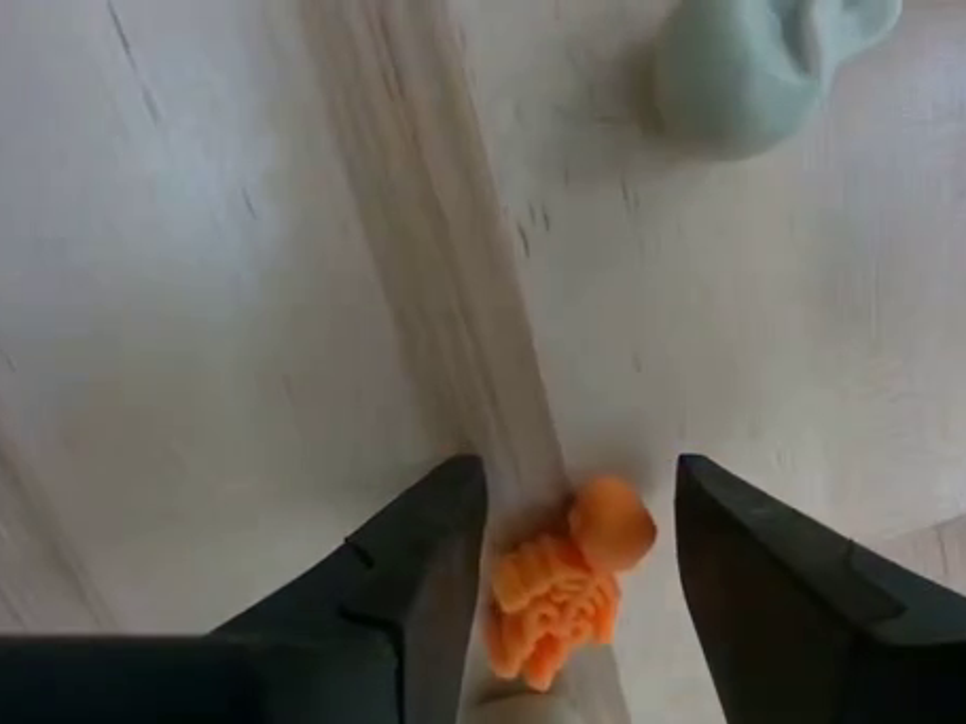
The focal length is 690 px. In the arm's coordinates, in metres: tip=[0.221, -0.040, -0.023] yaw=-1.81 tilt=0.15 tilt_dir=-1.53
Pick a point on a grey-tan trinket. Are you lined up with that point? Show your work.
Grey-tan trinket: pixel (763, 73)
Spot straight below the gripper: (592, 493)
Error right in the image ≈ 0.013 m
Error up in the image ≈ 0.061 m
Image right, in the arm's axes = (cos(yaw), sin(yaw)) = (cos(-1.81), sin(-1.81)) = (-0.237, -0.972)
Image up, in the arm's axes = (-sin(yaw), cos(yaw)) = (0.972, -0.237)
Move = error right * image right + error up * image up = 0.013 * (-0.237, -0.972) + 0.061 * (0.972, -0.237) = (0.056, -0.027) m
New position = tip + move = (0.221, -0.040) + (0.056, -0.027) = (0.277, -0.067) m
Length of the move = sqrt(0.056^2 + (-0.027)^2) = 0.062 m
Lined up (within 0.02 m)? 0.062 >= 0.02, so no
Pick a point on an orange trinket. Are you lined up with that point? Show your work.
Orange trinket: pixel (573, 585)
Spot straight below the gripper: (592, 493)
Error right in the image ≈ -0.006 m
Error up in the image ≈ -0.006 m
Image right, in the arm's axes = (cos(yaw), sin(yaw)) = (cos(-1.81), sin(-1.81)) = (-0.237, -0.972)
Image up, in the arm's axes = (-sin(yaw), cos(yaw)) = (0.972, -0.237)
Move = error right * image right + error up * image up = -0.006 * (-0.237, -0.972) + (-0.006) * (0.972, -0.237) = (-0.004, 0.007) m
New position = tip + move = (0.221, -0.040) + (-0.004, 0.007) = (0.217, -0.033) m
Length of the move = sqrt((-0.004)^2 + 0.007^2) = 0.008 m
Lined up (within 0.02 m)? 0.008 < 0.02, so yes
